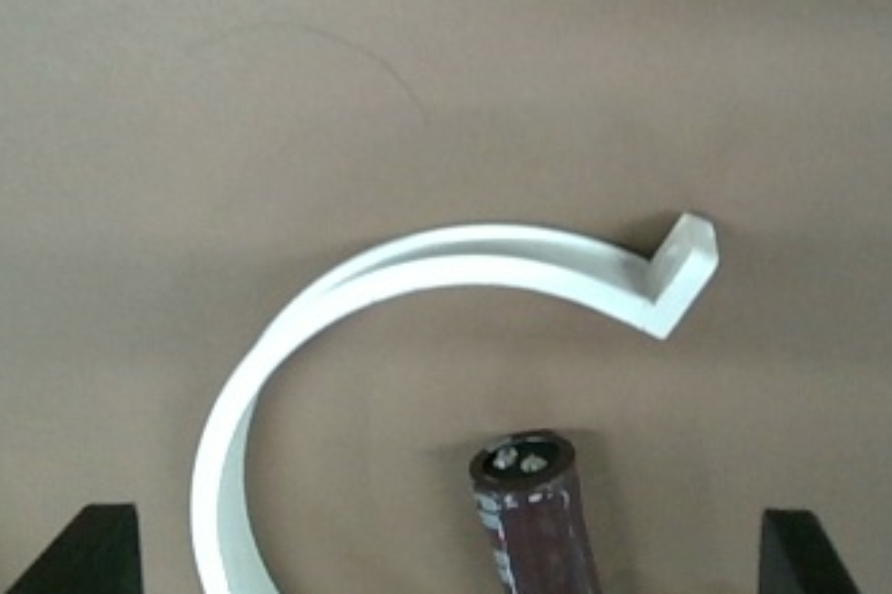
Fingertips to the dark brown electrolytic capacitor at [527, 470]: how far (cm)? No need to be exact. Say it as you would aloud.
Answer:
twelve centimetres
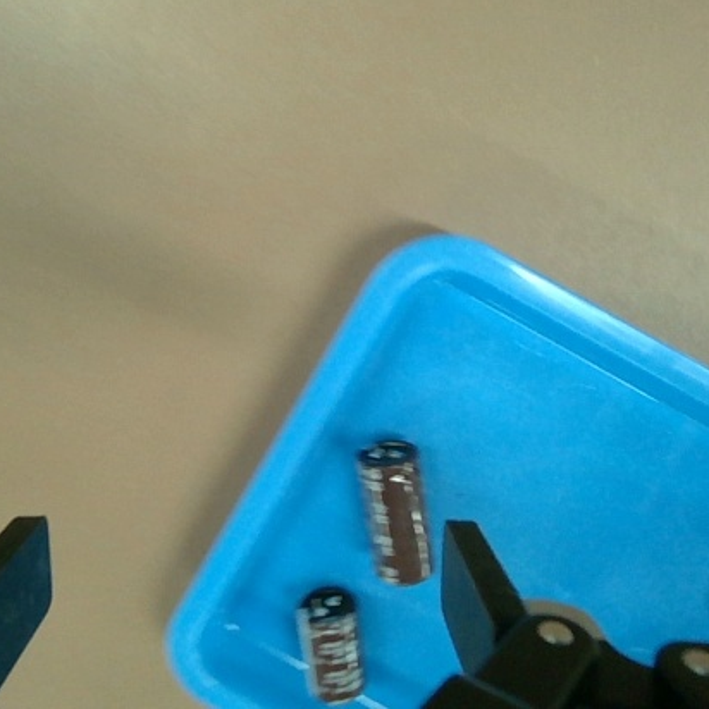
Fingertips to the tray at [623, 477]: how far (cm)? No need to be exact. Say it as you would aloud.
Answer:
twenty-three centimetres
